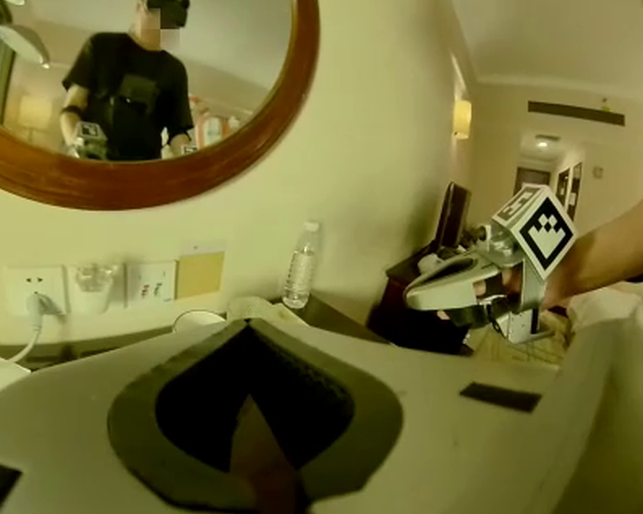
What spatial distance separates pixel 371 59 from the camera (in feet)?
2.222

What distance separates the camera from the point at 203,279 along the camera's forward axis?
0.460 m

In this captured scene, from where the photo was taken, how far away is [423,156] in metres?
1.369

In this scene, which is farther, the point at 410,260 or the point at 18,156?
the point at 410,260

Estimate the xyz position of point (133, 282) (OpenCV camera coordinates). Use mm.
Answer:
(-307, 61, 339)

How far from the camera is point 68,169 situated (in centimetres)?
18.7

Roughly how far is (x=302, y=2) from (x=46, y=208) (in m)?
0.653

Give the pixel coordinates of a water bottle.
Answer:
(298, 265)

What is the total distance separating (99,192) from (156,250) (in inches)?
5.79

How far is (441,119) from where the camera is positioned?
5.157 ft

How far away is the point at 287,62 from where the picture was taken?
412 millimetres

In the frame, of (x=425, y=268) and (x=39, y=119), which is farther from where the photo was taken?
(x=425, y=268)

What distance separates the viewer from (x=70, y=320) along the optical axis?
271 mm

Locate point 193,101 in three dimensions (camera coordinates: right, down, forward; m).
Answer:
(-0.194, -0.246, 0.297)

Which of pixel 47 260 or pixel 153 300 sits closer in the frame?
pixel 47 260

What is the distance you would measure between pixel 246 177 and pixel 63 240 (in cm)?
34.8

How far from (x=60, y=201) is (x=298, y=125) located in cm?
49.7

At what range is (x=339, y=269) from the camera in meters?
0.915
